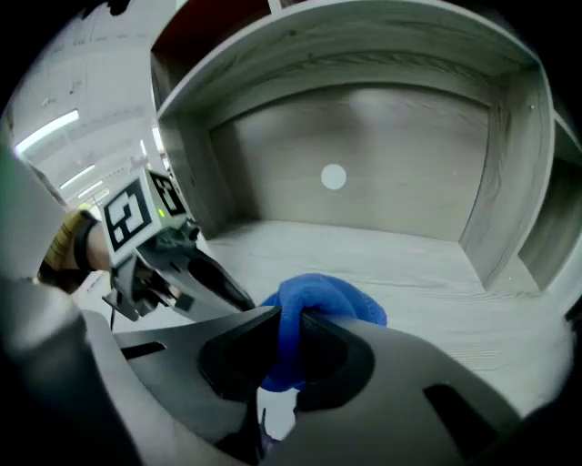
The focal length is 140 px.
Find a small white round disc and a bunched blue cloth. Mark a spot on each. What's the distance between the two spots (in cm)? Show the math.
Small white round disc: at (334, 177), depth ≈ 25.2 cm
Bunched blue cloth: at (323, 296), depth ≈ 9.7 cm
Gap across the image ≈ 17.1 cm
Depth gap = 25.2 - 9.7 = 15.5 cm
Straight-line distance = sqrt(gap across the image^2 + depth gap^2) = sqrt(17.1^2 + 15.5^2) = 23.1 cm
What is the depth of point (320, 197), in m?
0.29
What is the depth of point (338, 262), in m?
0.22
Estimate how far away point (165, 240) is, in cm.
10.7
